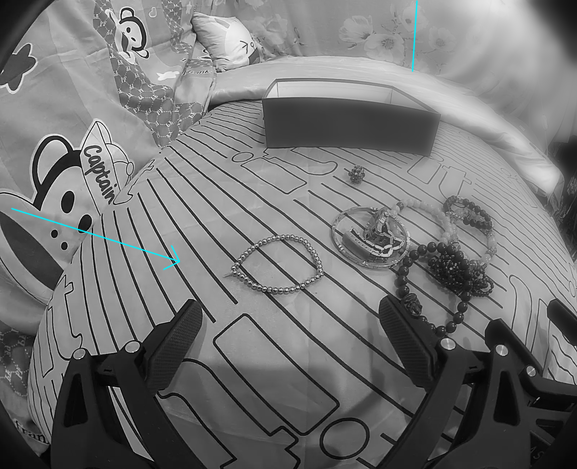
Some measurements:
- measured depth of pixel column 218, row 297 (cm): 13.4
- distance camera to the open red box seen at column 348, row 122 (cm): 22.9
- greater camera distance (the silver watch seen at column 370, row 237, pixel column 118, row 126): pixel column 118, row 126
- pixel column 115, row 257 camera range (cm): 15.5
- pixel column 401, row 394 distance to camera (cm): 8.5
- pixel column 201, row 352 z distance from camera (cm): 10.9
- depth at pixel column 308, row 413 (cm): 8.5
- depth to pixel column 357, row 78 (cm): 50.4
